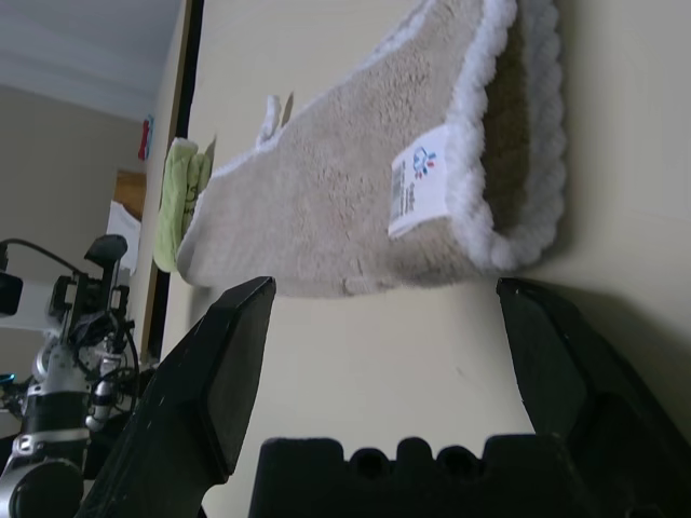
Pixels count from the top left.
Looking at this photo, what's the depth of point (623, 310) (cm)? 10 cm
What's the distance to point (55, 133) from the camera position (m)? 2.06 m
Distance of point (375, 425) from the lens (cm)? 17 cm
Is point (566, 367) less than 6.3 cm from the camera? No
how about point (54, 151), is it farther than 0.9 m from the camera Yes
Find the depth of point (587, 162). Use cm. 11 cm
